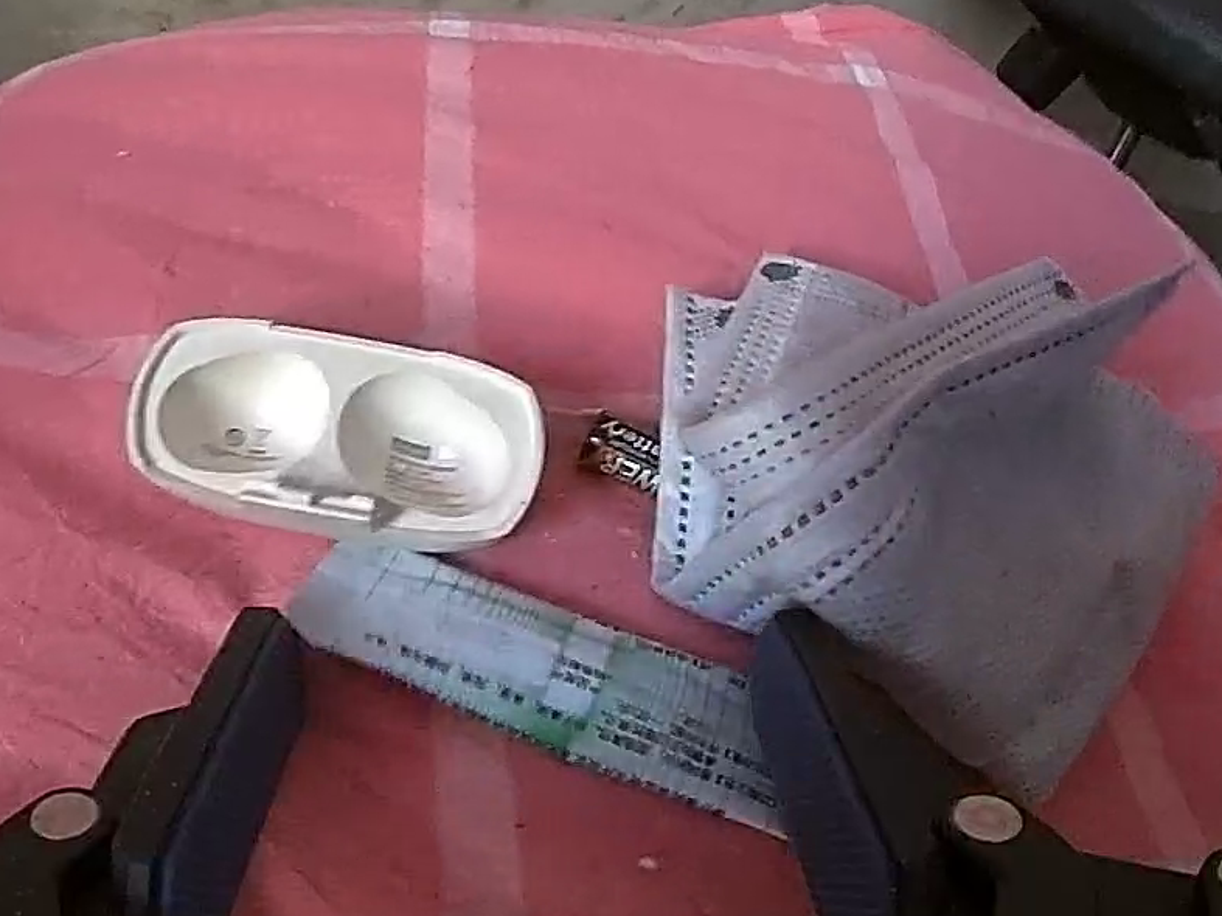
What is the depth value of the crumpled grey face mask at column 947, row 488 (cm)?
11 cm

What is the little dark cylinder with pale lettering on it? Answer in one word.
Battery

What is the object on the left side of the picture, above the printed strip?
It is an open white case with two rounded hollows, like an earbud case.

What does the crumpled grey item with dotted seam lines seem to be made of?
Thin non-woven fabric

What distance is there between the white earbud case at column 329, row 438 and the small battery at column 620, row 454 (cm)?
4 cm

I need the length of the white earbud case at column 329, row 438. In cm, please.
6 cm

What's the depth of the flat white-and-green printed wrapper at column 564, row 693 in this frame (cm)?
12 cm

